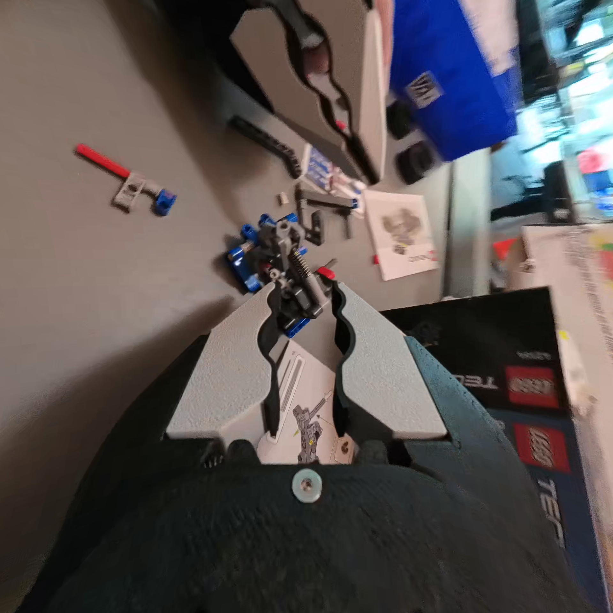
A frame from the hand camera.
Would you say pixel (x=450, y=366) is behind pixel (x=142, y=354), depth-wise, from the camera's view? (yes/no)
yes

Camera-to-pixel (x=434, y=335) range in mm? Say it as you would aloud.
one hundred eighty-five millimetres

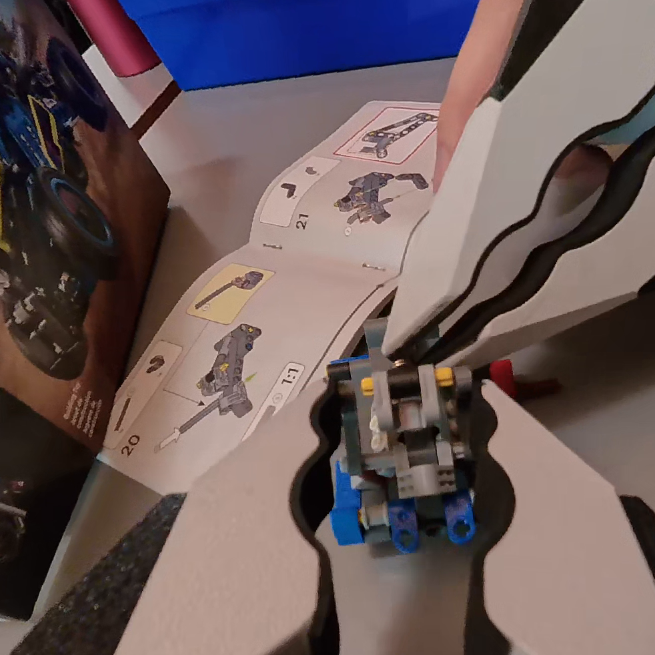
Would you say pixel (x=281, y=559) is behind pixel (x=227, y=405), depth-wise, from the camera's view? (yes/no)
no

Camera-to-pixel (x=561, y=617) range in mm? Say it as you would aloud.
sixty-two millimetres

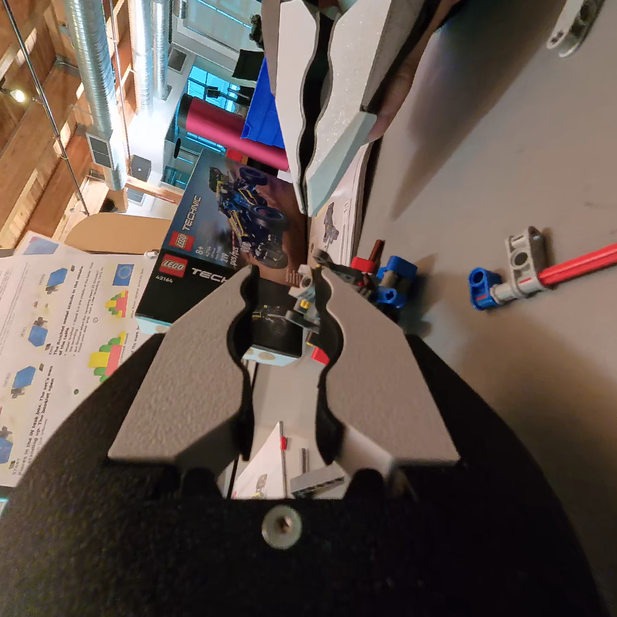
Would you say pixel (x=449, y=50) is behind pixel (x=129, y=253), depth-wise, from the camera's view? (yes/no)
no

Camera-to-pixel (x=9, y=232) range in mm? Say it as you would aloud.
four thousand one hundred ninety-four millimetres

